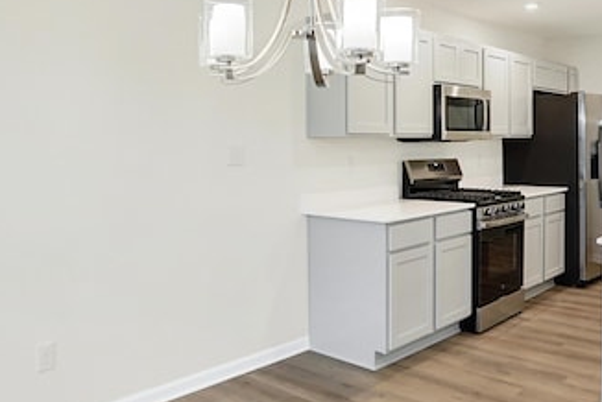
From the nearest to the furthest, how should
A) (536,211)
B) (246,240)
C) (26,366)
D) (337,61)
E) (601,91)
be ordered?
(337,61) → (26,366) → (246,240) → (536,211) → (601,91)

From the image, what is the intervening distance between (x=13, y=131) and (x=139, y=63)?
0.72m

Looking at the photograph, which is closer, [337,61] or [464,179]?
[337,61]

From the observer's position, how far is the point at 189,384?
11.5ft

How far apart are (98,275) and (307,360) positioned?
1.49 metres

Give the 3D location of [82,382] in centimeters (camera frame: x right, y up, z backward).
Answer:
(-104, -86, -310)

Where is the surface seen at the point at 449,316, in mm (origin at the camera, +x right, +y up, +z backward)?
(983, -755, -4194)

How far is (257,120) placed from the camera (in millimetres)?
3782

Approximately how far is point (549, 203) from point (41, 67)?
4366 mm

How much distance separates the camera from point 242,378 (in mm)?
3695

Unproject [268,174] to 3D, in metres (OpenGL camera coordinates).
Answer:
(-0.20, 0.17, -3.87)

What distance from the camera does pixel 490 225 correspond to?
450cm

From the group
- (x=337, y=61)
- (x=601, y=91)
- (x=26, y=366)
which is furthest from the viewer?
(x=601, y=91)

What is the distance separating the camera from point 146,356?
10.9 feet

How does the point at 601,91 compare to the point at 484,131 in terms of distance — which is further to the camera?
the point at 601,91

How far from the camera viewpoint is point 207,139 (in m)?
3.52

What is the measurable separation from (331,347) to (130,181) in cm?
170

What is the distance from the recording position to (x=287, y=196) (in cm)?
400

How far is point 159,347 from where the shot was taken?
338cm

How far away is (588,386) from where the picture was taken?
136 inches

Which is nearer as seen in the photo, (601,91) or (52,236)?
(52,236)

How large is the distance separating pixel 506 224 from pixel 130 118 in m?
2.91

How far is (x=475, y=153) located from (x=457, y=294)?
6.46 ft
